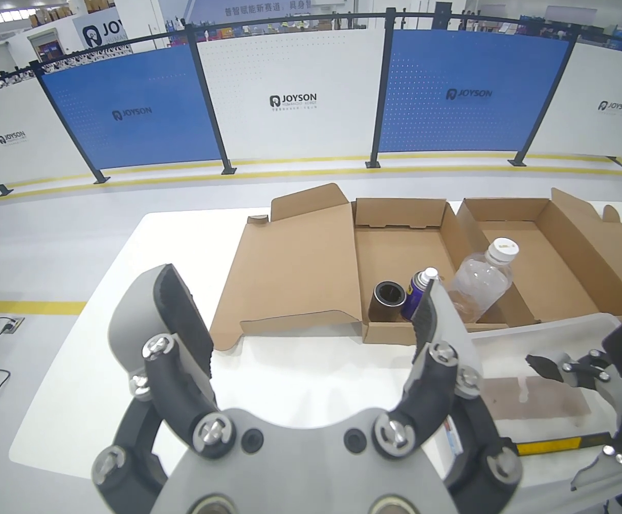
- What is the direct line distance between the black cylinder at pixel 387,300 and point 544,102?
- 9.6 feet.
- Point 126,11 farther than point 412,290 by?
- 6.4 feet.
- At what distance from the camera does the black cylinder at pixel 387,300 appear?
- 1.4 feet.
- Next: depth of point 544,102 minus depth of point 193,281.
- 5.1 feet.
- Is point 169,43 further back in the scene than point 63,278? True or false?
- True.
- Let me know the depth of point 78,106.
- 6.9 feet.
